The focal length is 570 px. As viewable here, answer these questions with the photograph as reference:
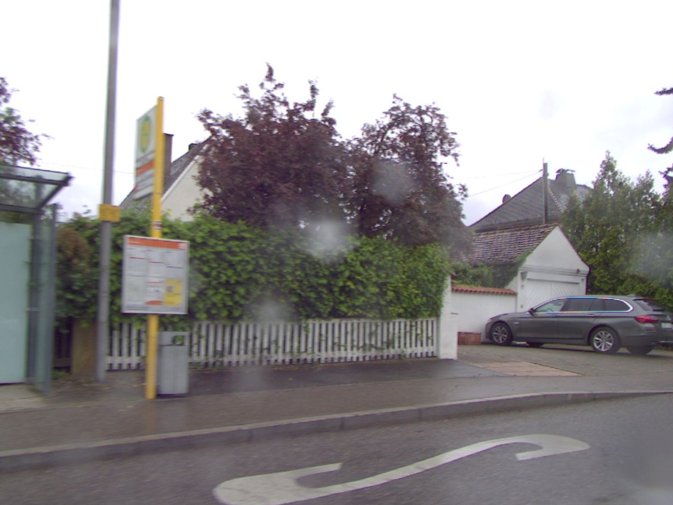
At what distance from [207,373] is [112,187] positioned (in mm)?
2947

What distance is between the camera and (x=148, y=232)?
782cm

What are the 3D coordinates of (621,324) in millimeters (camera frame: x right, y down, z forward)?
(6853, 1724, 14831)

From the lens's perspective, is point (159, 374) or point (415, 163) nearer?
point (159, 374)

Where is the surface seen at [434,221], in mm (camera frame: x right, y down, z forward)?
(1811, -540, 11165)

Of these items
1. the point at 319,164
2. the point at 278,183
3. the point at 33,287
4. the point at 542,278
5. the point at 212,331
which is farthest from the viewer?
the point at 542,278

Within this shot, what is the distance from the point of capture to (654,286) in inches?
783

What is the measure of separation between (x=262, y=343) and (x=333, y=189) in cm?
306

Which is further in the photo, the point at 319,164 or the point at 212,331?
the point at 319,164

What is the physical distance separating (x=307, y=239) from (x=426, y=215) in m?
2.72

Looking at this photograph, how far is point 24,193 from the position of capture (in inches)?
272

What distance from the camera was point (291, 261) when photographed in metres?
9.20

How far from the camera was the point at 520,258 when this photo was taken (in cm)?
1966

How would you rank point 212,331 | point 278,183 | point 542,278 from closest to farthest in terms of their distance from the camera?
point 212,331 < point 278,183 < point 542,278

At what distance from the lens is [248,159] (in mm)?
9073

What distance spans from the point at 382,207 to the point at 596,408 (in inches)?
179

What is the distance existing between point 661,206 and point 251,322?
17.0 metres

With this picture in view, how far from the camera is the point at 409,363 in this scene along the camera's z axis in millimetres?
10339

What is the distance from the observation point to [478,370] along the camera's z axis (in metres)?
9.91

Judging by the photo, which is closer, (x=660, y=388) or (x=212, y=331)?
(x=212, y=331)

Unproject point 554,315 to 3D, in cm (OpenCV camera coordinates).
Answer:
(578, 166, 1614)

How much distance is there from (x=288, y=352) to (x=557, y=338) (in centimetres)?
941

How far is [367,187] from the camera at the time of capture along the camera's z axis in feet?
34.0
